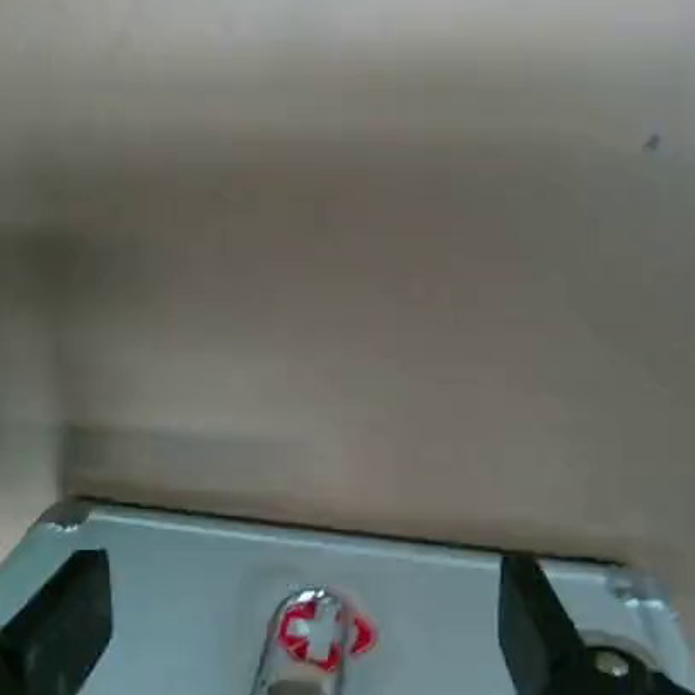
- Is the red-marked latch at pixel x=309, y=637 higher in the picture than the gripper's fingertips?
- No
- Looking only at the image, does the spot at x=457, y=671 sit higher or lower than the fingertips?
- Lower
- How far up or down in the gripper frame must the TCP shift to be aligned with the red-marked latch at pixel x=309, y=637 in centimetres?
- Down: 4.8 centimetres
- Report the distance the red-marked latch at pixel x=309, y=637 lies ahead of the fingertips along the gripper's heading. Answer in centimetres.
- About 4.7 centimetres
